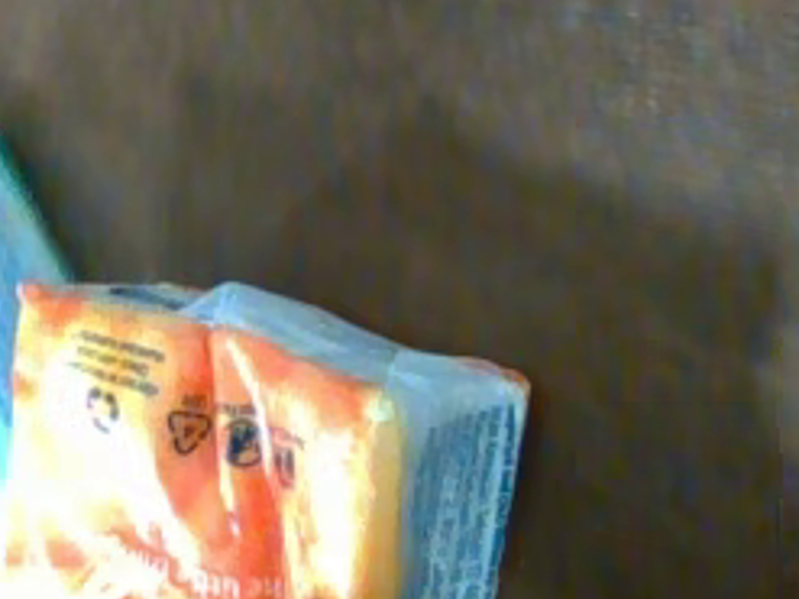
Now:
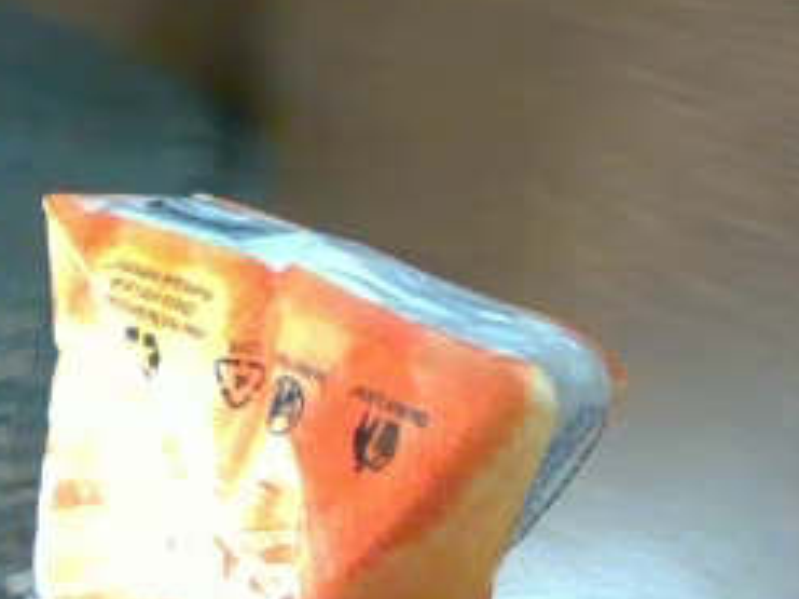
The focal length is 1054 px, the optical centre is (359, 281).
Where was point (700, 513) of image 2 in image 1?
out of view
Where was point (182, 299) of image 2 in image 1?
moved
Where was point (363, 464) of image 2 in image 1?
moved
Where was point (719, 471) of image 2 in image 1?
out of view
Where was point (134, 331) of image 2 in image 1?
moved
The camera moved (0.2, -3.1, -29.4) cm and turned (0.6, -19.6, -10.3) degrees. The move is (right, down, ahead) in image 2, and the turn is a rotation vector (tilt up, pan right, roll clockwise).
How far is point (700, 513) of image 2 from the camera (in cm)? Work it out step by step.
Match in image 1: out of view, so can't triangulate
Depth by eye ≈ 29.1 cm
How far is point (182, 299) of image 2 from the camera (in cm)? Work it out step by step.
Match in image 1: it moved, so can't triangulate
Depth by eye ≈ 11.6 cm
